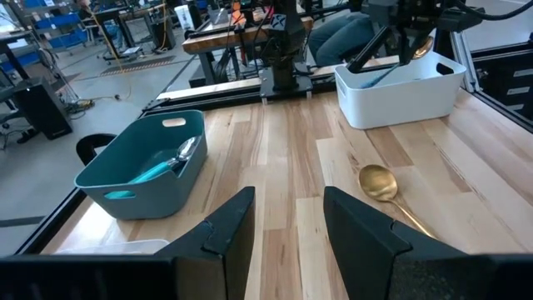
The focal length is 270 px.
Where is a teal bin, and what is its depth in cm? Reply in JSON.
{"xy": [145, 146], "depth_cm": 51.8}
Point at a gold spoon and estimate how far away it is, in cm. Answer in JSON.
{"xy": [378, 183], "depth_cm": 36.0}
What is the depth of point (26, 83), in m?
2.858
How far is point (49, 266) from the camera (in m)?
0.034
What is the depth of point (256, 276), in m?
0.291
